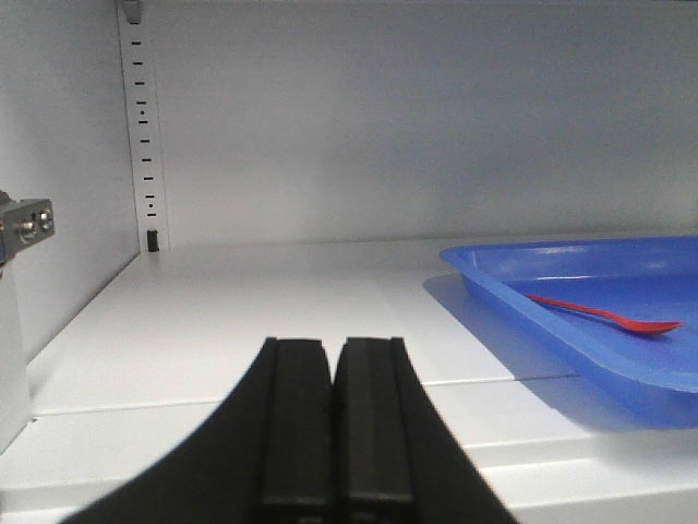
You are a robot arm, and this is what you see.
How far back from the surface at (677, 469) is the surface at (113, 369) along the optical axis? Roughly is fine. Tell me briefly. My estimate is 86mm.
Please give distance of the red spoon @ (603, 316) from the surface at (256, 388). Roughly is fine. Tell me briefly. They're about 313mm apart.
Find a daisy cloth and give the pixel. No daisy cloth in view, so I can't say.
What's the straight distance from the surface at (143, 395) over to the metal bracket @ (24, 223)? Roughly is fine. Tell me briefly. Roughly 106mm in a straight line.
